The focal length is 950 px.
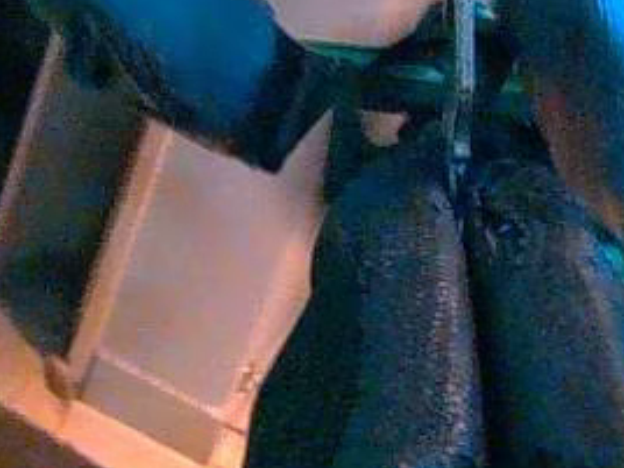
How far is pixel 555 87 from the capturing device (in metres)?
0.09

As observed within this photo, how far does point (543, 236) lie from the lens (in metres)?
0.07

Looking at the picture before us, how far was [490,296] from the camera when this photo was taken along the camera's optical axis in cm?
7.3

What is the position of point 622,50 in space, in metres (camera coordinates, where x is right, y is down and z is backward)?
(0.030, -0.018, -0.088)

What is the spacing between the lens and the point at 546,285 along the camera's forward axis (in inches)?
2.77

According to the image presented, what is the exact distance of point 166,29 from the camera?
0.14 m

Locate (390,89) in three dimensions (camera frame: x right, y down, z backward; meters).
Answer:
(0.014, -0.026, -0.166)

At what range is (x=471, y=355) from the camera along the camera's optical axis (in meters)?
0.07

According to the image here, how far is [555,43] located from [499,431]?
42 mm

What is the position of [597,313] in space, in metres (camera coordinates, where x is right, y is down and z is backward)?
(0.020, 0.006, -0.068)

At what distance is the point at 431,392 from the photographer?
0.06 m

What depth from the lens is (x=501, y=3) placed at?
3.84 inches

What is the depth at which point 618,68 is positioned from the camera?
89 millimetres
